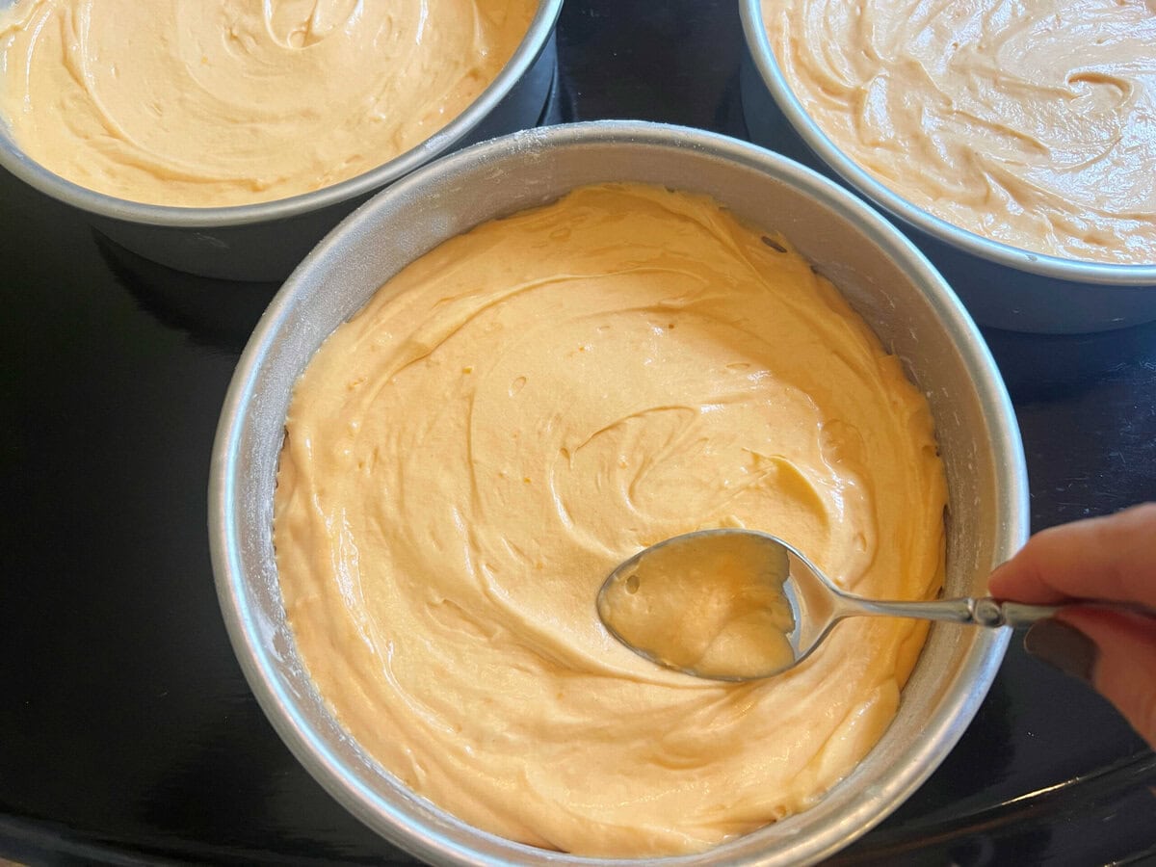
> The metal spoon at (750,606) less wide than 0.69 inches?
no
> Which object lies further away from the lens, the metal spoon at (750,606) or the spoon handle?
The metal spoon lies farther out.
